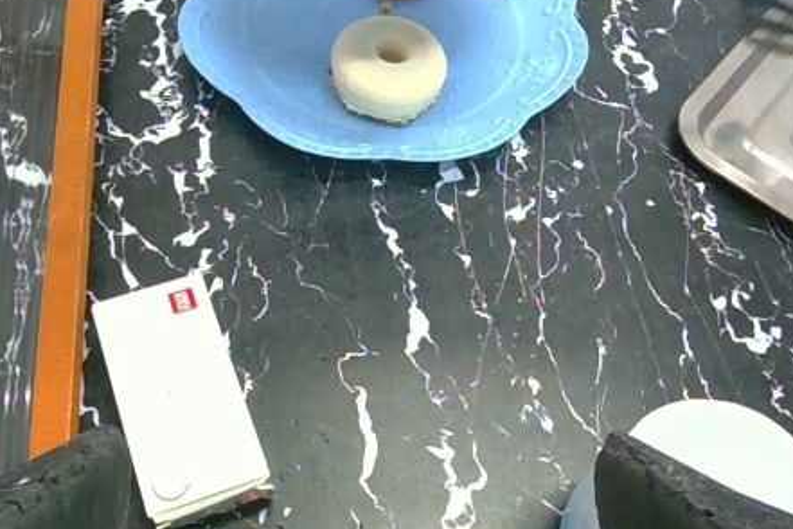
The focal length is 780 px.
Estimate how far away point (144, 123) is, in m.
0.47
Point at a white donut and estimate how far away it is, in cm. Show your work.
Location: (389, 63)
Edge pixels: (333, 50), (441, 86)
Size in the image = sqrt((441 - 333)**2 + (86 - 50)**2) = 114 px
Physical size ~ 6.6 cm
Depth = focal length * physical size / size in the image = 780 * 6.6 / 114 = 45.2 cm
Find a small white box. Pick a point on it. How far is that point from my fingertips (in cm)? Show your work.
Where the fingertips would meet: pixel (359, 447), depth ~ 14.9 cm
Small white box: pixel (187, 427), depth ~ 34.9 cm
Forward = object depth - fingertip depth = 34.9 - 14.9 = 20.0 cm
Right of the fingertips ~ -8.0 cm
Down from the fingertips ~ 1.5 cm
Distance = sqrt(forward**2 + right**2 + down**2) = sqrt(20.0**2 + (-8.0)**2 + 1.5**2) = 21.6 cm
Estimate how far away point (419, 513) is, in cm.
37.5
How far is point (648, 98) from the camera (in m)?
0.50
